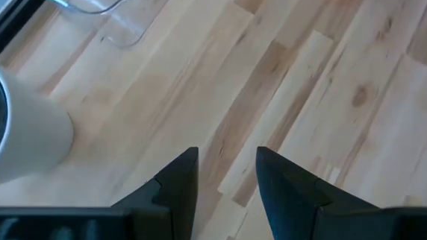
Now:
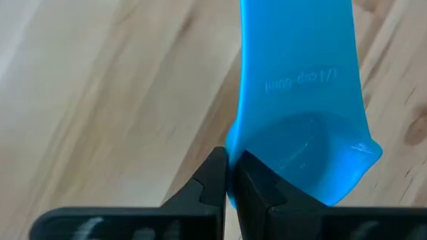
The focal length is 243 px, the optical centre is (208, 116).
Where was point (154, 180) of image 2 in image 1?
[219, 108]
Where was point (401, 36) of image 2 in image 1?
[348, 51]
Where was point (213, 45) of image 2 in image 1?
[253, 47]
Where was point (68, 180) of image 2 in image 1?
[177, 102]
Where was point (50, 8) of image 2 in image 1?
[180, 25]
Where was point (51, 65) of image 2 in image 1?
[177, 49]
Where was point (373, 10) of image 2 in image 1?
[333, 38]
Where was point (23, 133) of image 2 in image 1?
[160, 78]
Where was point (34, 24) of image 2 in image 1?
[172, 31]
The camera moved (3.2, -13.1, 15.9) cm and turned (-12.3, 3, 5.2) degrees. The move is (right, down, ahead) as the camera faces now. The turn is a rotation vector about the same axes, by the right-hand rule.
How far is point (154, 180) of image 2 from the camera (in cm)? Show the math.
Same point in image 1: (219, 108)
Lens distortion: small
With the camera's turn undone = (219, 108) rotated by (12.3, -3, -5.2) degrees = (203, 54)
Parallax in y = 54 - 180 = -126 px
Pixels from centre = 54 - 116 = -62 px
Depth = (focal length * move down - pixels from centre * move ahead) / parallax = (243 * (-13.1) - (-62) * 15.9) / (-126) = (-3183.3 - (-985.8)) / (-126) = -2197.5 / (-126) = 17.4 cm
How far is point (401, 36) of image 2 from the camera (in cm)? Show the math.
Same point in image 1: (348, 51)
Lens distortion: small
With the camera's turn undone = (348, 51) rotated by (12.3, -3, -5.2) degrees = (334, -20)
Parallax in x = 334 - 401 = -67 px
Pixels from centre = 334 - 208 = 126 px
Depth = (focal length * move right - pixels from centre * move ahead) / parallax = (243 * 3.2 - 126 * 15.9) / (-67) = (777.6 - 2003.4) / (-67) = -1225.8 / (-67) = 18.3 cm
